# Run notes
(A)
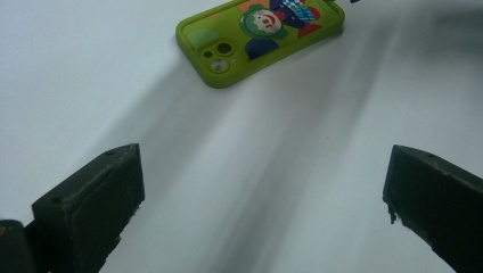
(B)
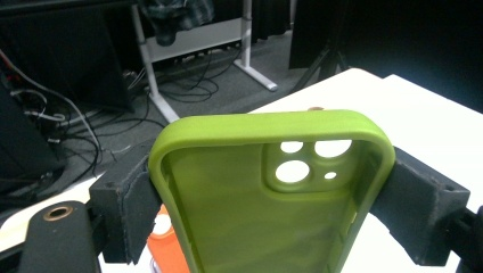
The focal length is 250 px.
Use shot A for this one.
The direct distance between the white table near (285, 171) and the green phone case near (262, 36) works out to 11.9 cm.
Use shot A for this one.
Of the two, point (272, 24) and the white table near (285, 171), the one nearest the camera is the white table near (285, 171).
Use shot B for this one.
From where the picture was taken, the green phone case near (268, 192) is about 9.1 cm away.
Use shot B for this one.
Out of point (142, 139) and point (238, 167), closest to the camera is point (238, 167).
